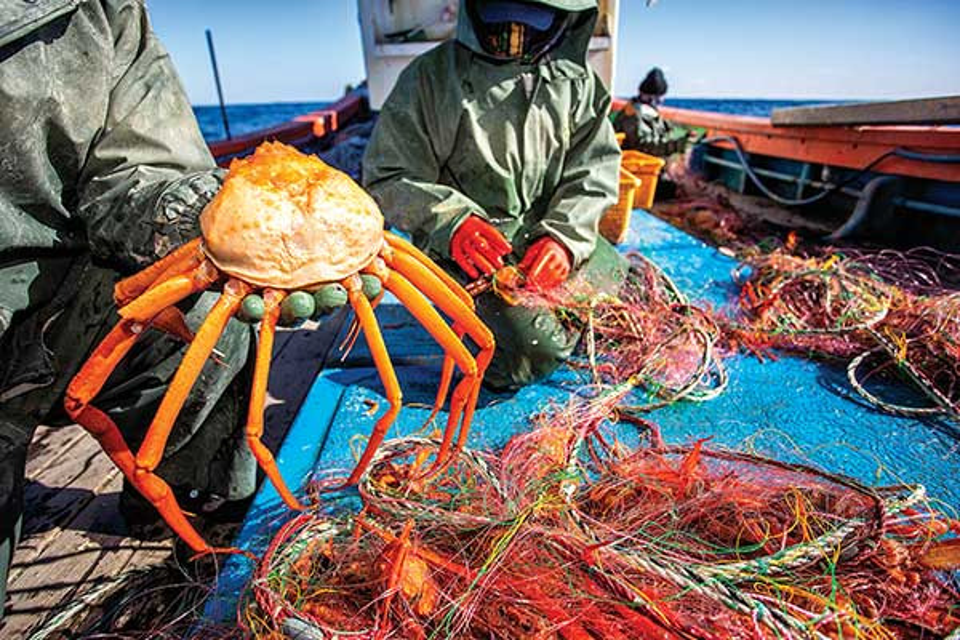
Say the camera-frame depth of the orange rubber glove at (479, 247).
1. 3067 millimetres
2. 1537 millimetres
2.
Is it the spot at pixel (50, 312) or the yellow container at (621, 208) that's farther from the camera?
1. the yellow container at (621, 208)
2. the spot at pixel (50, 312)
1.
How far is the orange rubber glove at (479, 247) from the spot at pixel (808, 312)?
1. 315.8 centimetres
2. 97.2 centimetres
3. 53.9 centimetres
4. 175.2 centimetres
2.
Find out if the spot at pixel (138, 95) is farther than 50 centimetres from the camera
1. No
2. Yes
2.
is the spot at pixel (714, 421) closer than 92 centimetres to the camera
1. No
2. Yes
1.
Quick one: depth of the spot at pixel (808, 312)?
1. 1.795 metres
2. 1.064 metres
1.
